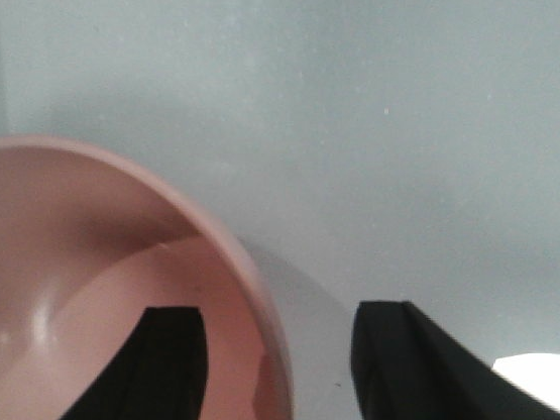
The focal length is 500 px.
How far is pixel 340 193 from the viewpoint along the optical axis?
6.66 inches

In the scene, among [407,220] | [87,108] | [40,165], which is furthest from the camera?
[87,108]

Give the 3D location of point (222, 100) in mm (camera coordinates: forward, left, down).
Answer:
(177, 21, -39)

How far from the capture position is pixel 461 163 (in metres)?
0.16

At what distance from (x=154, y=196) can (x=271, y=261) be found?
0.05 metres

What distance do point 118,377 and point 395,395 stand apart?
0.152ft

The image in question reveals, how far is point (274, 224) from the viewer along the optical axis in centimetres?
17.4

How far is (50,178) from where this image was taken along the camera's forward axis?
14.8cm

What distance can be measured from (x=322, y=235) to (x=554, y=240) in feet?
0.23

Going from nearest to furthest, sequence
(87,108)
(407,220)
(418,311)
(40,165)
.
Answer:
(418,311) < (40,165) < (407,220) < (87,108)

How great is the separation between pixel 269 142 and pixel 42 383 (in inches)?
4.66

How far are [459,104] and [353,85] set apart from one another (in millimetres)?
34

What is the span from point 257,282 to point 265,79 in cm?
7.0

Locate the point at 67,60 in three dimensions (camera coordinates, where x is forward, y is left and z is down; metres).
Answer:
(0.189, 0.081, -0.057)

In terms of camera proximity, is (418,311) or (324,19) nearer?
(418,311)

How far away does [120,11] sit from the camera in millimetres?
184

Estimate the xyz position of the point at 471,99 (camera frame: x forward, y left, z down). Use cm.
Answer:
(16.0, -6.1, -3.5)

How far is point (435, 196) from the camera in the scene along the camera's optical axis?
163 mm

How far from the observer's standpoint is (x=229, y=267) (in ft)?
0.51

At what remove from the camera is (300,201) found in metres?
0.17

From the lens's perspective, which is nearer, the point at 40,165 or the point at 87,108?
the point at 40,165

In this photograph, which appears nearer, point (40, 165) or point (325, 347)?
point (40, 165)

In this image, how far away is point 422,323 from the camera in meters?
0.10
